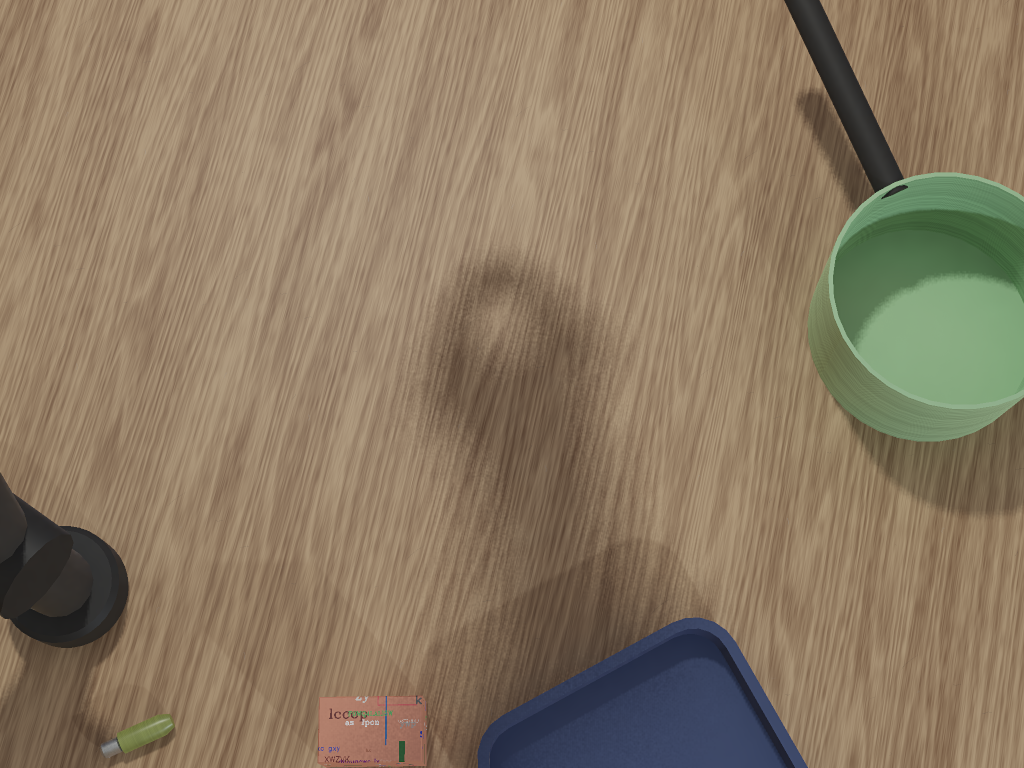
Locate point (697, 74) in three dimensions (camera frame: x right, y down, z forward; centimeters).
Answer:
(14.3, -23.9, 121.4)

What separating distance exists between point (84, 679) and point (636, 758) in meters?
0.382

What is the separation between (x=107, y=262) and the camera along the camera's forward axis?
46.12 inches

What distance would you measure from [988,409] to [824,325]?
12.3 cm

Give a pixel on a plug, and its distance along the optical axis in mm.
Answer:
(138, 735), 1058 mm

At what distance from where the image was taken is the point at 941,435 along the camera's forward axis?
111.1 cm

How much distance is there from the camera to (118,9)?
1.232 meters

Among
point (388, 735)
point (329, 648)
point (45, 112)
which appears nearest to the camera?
point (388, 735)

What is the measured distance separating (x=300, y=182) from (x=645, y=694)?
457 mm

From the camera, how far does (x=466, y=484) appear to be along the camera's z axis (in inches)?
44.16

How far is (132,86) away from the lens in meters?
1.213

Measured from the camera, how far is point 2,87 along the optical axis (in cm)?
121.3

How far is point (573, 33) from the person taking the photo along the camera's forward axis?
122.4cm

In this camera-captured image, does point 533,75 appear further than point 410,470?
Yes

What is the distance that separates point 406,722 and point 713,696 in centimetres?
21.2

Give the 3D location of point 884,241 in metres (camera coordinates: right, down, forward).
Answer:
(0.277, -0.106, 1.169)

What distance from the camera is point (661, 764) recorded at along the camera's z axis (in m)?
1.062
